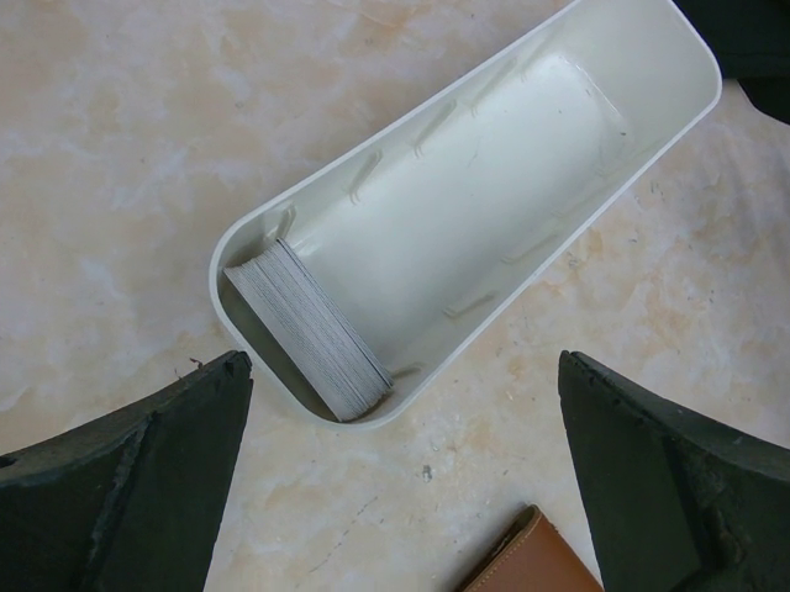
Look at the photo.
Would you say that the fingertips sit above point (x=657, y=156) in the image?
No.
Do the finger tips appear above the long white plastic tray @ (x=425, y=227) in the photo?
No.
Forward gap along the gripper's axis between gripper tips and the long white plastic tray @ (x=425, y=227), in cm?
Still 16.3 centimetres.
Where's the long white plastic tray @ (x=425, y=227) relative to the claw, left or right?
The answer is right.
